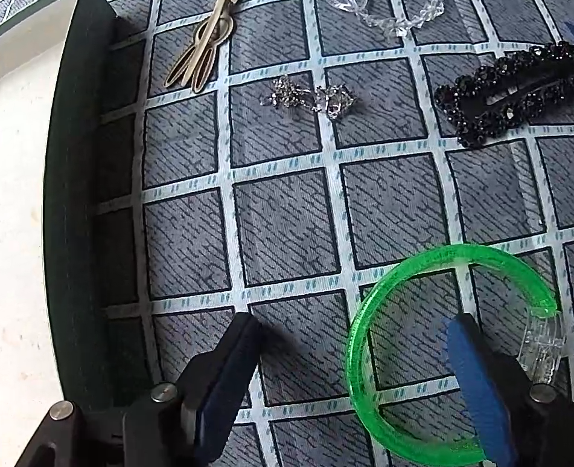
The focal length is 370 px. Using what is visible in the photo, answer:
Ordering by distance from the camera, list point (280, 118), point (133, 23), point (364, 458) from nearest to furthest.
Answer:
point (364, 458)
point (280, 118)
point (133, 23)

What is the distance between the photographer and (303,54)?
0.461ft

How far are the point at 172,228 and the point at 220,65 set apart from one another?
71mm

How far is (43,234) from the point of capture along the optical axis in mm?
105

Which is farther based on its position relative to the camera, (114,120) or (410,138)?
(114,120)

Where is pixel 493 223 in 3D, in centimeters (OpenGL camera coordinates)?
(7.3, 0.3, -11.8)

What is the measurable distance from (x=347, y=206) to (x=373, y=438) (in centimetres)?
8.2

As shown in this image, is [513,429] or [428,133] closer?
[513,429]

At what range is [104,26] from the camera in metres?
0.147

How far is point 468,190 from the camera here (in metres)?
0.120

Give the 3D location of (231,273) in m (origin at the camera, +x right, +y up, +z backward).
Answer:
(-0.020, -0.014, -0.131)

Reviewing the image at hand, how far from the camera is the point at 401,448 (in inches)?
4.15

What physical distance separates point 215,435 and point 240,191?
8.5 cm

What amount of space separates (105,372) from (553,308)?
0.547ft

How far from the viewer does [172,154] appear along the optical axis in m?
0.142

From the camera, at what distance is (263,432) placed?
0.395ft

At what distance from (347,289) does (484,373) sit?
57 mm

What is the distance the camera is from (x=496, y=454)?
0.200 feet

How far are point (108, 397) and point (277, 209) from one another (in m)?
0.098

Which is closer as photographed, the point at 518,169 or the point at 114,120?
the point at 518,169

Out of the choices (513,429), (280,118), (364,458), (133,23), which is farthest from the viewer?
(133,23)

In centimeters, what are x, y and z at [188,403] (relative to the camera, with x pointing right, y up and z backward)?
(-2.3, -3.8, -7.6)

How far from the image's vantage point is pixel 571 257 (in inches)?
4.29
